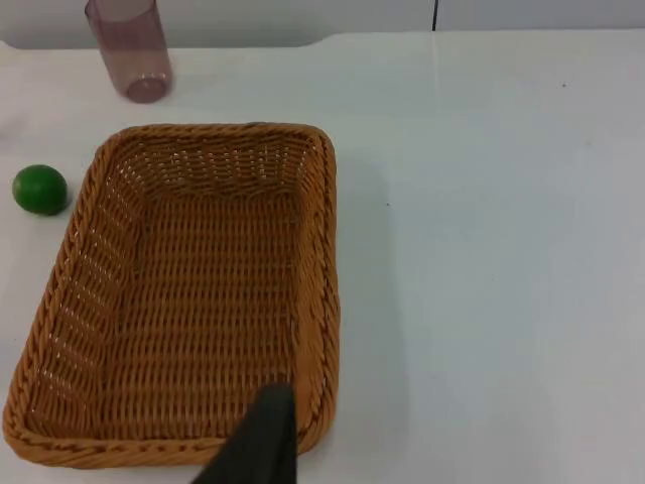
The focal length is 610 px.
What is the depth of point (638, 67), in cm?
67.1
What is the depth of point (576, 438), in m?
0.404
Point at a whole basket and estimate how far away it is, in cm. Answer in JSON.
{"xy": [192, 292], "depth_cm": 48.4}
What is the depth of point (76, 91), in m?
0.681
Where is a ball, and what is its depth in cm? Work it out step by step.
Location: (40, 191)
Opposite edges: (40, 164), (40, 215)
Size in the image = 215 − 164 = 51 px
Physical size ≈ 4.4 cm
Distance = focal length × physical size ÷ size in the image = 610 × 4.4 ÷ 51 = 52.6 cm
